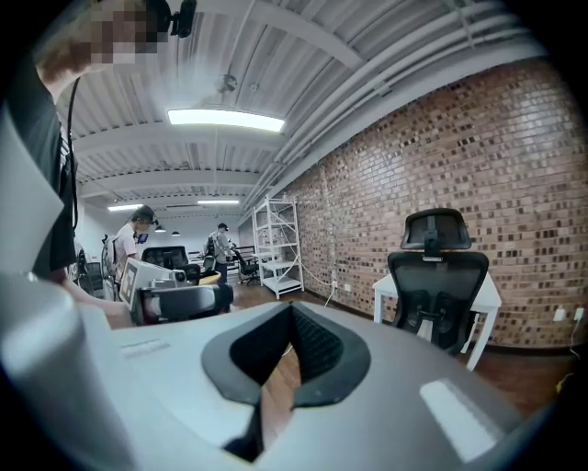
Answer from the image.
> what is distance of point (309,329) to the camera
about 8.1 centimeters
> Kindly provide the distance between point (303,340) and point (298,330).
about 0.9 centimeters
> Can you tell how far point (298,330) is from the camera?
about 9.1 centimeters
